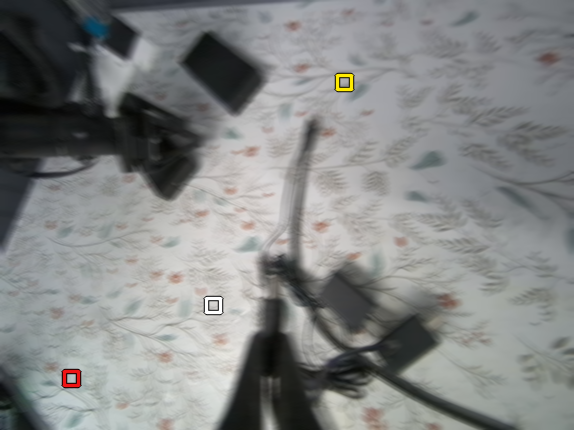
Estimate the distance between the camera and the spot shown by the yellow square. 12.6 inches.
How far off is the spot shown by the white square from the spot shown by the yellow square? Close to 12.7 inches.
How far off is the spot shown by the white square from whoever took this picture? Its depth is about 12.3 inches.
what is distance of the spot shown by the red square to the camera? I'd say 14.1 inches.
